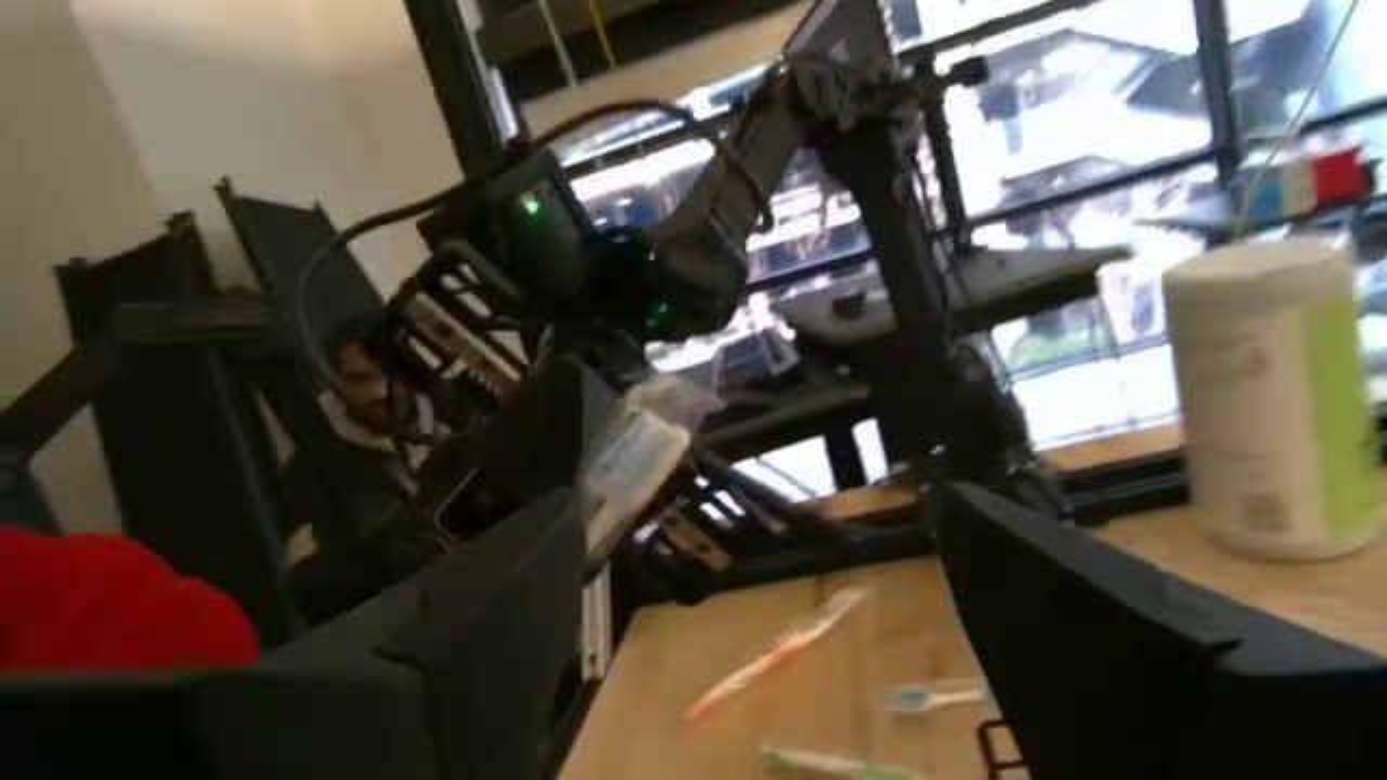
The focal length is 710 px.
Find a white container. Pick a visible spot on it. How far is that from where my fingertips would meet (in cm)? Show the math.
Where the fingertips would meet: at (775, 508), depth ≈ 10.9 cm
White container: at (1260, 295), depth ≈ 45.1 cm
Ahead = object depth − fingertip depth = 45.1 − 10.9 = 34.2 cm
Right of the fingertips ≈ 34.8 cm
Down from the fingertips ≈ -7.9 cm
Total distance = √(ahead² + right² + down²) = √(34.2² + 34.8² + (-7.9)²) = 49.4 cm
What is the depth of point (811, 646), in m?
0.564
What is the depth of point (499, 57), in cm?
333.5
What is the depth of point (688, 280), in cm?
36.1
